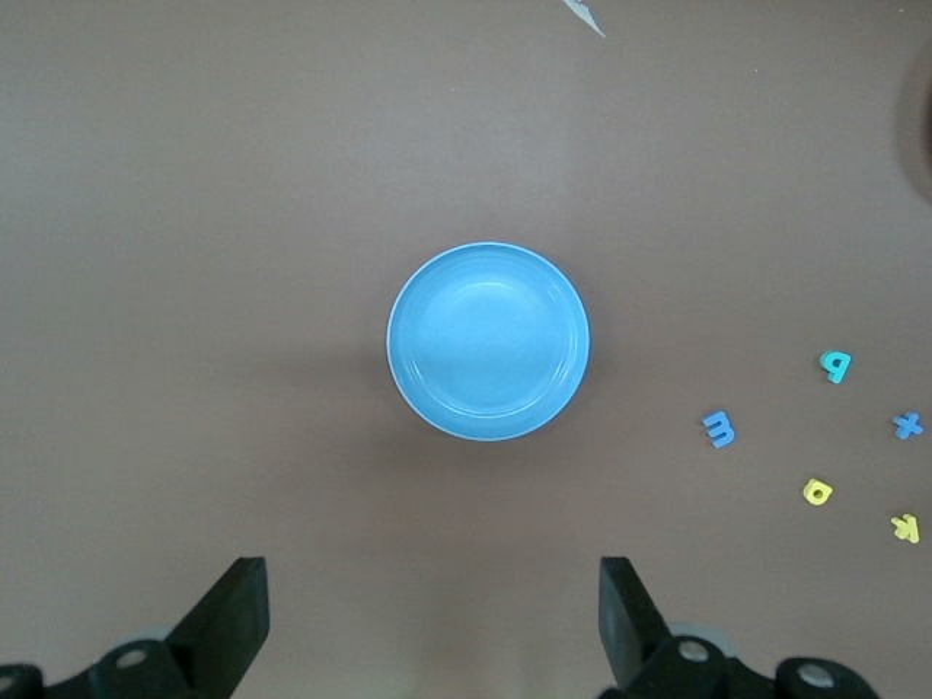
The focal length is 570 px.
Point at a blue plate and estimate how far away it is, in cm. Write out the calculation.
Position in the image: (487, 342)
Edges: (388, 341), (589, 341)
Span in the image = 589 − 388 = 201 px
Physical span ≈ 19.6 cm
Distance = focal length × physical span ÷ span in the image = 570 × 19.6 ÷ 201 = 55.6 cm
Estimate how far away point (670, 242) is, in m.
0.558
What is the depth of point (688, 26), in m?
0.520
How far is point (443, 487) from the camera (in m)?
0.605
